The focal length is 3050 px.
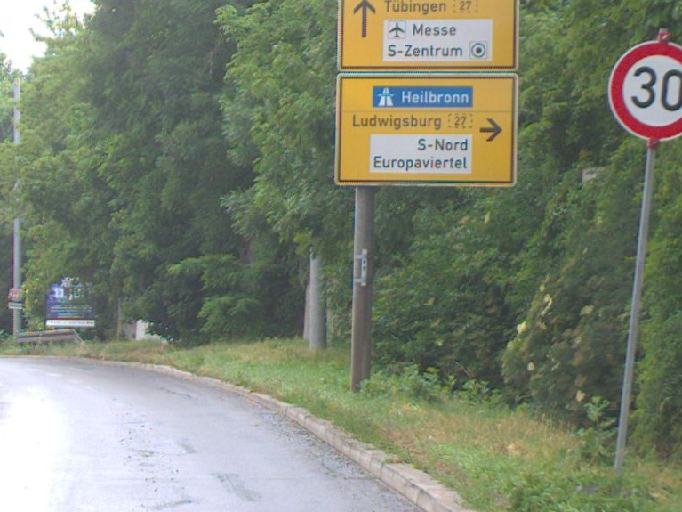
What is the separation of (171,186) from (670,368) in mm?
41134

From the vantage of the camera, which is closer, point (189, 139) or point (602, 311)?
point (602, 311)

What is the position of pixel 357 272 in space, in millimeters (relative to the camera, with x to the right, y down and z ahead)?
(290, 304, 56351)

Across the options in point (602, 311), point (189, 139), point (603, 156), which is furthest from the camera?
point (189, 139)

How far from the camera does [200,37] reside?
230ft

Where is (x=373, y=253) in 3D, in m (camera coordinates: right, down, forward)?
(0.62, -0.05, 56.41)

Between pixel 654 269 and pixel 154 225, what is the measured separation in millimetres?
44316

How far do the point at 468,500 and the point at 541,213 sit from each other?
25.0 metres

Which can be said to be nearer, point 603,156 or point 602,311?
point 602,311

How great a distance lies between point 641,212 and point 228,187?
3697 centimetres

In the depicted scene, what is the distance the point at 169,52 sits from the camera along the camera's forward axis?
72.0m

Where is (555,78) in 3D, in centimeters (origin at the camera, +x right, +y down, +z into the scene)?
(318, -261, 4545)

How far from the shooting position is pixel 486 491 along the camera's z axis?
65.4 ft

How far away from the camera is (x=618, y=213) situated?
137ft

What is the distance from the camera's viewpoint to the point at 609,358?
33.9 meters

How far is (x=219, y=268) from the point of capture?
243ft

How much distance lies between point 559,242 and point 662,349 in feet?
29.7

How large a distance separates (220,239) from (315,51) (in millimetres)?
18763

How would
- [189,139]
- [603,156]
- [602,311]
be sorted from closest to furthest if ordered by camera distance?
[602,311] < [603,156] < [189,139]

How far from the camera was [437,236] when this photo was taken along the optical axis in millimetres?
48555

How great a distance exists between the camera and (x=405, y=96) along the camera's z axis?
38364mm

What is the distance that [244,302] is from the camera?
6808 centimetres
